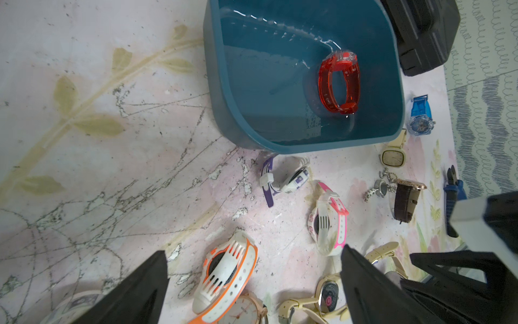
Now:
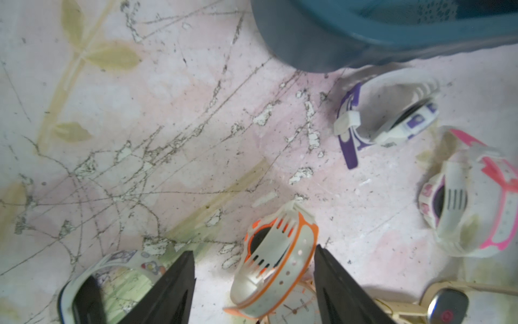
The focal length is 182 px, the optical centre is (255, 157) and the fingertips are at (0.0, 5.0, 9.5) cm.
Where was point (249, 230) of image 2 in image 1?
[208, 256]
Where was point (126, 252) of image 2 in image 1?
[88, 297]
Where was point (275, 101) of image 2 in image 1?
[224, 163]
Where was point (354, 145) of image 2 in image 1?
[271, 192]
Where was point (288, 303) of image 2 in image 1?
[231, 312]
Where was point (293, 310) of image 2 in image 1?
[237, 316]
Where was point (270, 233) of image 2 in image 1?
[224, 257]
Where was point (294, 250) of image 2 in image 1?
[242, 267]
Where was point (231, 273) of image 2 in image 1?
[187, 300]
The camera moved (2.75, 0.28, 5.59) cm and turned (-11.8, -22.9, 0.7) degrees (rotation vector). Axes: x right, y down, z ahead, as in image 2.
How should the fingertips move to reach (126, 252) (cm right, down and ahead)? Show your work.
Same point in image 1: (88, 297)
Lens distortion: small
Without the rotation = (88, 297) rotated by (11.8, 22.9, -0.7) degrees = (201, 225)
Shift in x = 201 - 126 = 75 px
Pixels from centre = 201 - 255 = -54 px
Depth = (focal length × move right - pixels from centre × move ahead) / shift = (182 × 2.75 - (-54) × 5.59) / 75 = (500.5 - (-301.86)) / 75 = 802.36 / 75 = 10.7 cm
Right of the camera ≈ -7.6 cm
Down from the camera ≈ 5.2 cm
Offset = (right, down, depth) - fingertips = (-7.6, 5.2, 10.7) - (0.0, 5.0, 9.5) = (-7.6, 0.2, 1.2) cm
Would the fingertips close on that exact spot? no
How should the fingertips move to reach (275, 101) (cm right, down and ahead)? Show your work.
Same point in image 1: (224, 163)
Lens distortion: small
Without the rotation = (224, 163) rotated by (11.8, 22.9, -0.7) degrees = (298, 124)
Shift in x = 298 - 275 = 23 px
Pixels from centre = 298 - 255 = 43 px
Depth = (focal length × move right - pixels from centre × move ahead) / shift = (182 × 2.75 - 43 × 5.59) / 23 = (500.5 - 240.37) / 23 = 260.13 / 23 = 11.3 cm
Right of the camera ≈ 1.3 cm
Down from the camera ≈ -3.3 cm
Offset = (right, down, depth) - fingertips = (1.3, -3.3, 11.3) - (0.0, 5.0, 9.5) = (1.3, -8.3, 1.8) cm
Would the fingertips close on that exact spot? no
